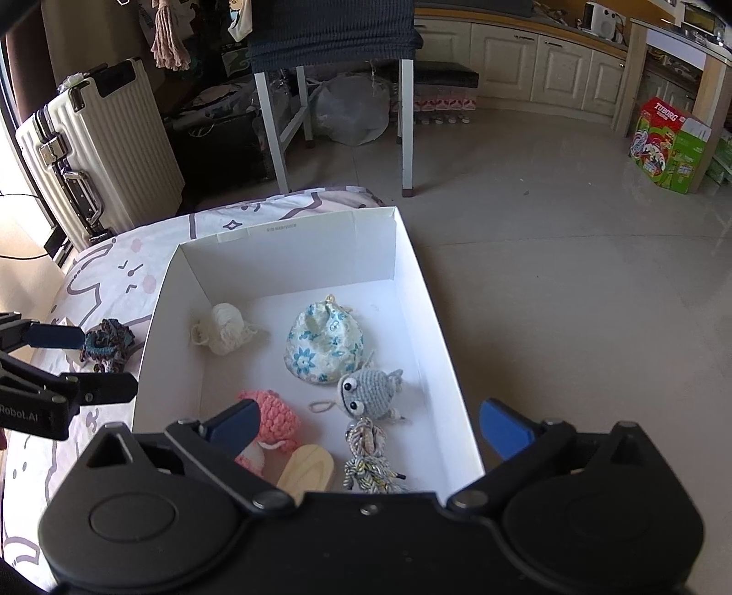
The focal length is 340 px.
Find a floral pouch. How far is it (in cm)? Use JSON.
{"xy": [324, 348], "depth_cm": 36.2}
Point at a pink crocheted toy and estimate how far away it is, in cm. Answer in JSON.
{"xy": [278, 424], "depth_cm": 29.8}
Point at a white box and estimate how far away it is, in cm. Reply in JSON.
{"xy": [270, 269], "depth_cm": 40.8}
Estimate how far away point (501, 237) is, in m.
0.77
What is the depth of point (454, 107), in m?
1.15
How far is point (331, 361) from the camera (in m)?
0.35
